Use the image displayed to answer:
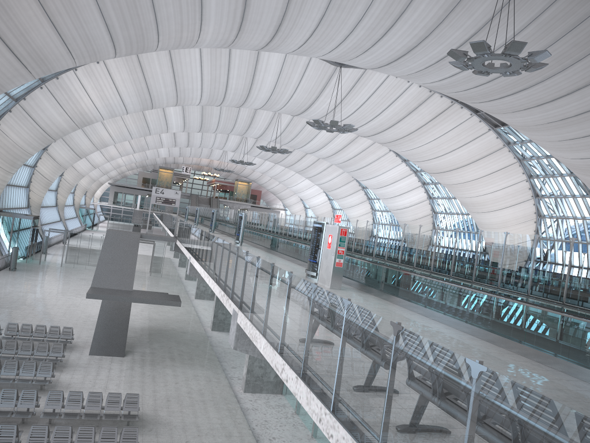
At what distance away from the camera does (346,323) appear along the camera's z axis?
4696 millimetres

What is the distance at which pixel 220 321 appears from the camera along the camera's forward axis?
29.5 meters

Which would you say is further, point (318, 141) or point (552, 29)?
point (318, 141)

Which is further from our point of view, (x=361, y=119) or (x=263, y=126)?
(x=263, y=126)

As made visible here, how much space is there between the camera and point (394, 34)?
2666cm

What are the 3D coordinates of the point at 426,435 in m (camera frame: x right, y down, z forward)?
(0.84, 1.37, 3.27)

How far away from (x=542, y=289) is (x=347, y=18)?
739 inches

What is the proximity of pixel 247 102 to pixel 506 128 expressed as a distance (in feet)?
72.9

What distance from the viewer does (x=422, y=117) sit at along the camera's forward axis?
4458cm

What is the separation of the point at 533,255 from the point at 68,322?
75.9 ft

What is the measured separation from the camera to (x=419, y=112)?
44.0 m

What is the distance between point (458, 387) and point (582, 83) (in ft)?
101

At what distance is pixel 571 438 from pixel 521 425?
0.30 metres

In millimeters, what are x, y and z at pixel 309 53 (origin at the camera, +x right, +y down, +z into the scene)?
(846, -10036, 30637)

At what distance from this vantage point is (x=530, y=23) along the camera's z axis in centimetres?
2506

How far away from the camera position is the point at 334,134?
202 feet

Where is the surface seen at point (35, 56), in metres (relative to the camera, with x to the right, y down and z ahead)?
(-11.67, -7.42, 22.97)

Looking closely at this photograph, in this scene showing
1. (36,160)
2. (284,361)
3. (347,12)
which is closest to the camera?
(284,361)

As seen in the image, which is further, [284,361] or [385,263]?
[385,263]

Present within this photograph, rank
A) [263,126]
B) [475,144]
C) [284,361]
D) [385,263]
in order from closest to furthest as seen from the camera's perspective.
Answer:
[284,361], [385,263], [475,144], [263,126]

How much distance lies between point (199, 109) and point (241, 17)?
109ft

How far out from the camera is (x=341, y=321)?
481cm

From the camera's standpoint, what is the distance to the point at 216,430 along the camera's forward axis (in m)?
15.8
